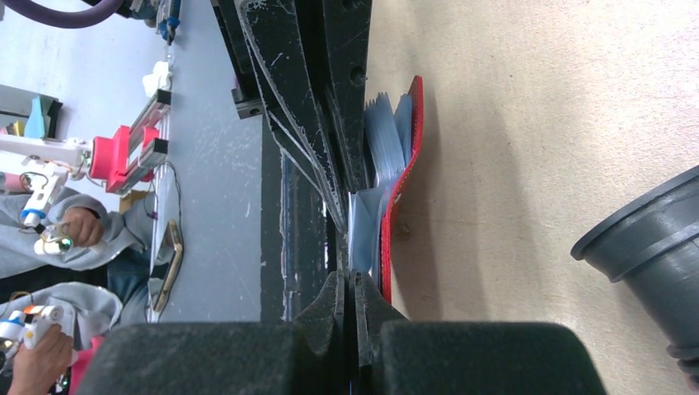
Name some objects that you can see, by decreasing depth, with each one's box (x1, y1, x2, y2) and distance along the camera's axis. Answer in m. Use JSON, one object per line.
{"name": "white crumpled tissue", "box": [143, 61, 171, 98], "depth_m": 0.757}
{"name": "smartphone", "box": [149, 220, 184, 313], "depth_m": 0.625}
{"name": "dark gray plastic cup", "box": [571, 166, 699, 379], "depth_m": 0.101}

